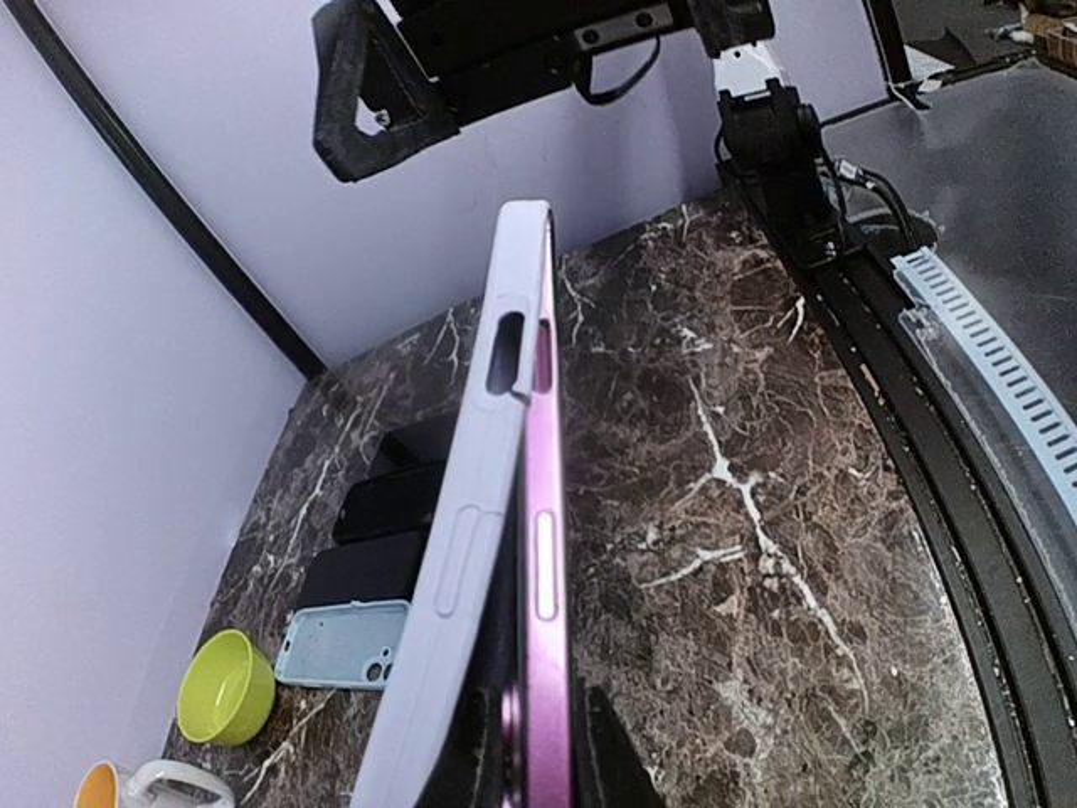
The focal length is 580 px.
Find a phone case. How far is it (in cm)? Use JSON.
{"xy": [409, 733], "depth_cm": 7.4}
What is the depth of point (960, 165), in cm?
44.8
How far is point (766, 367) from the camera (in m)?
0.42
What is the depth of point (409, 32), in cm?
17.3
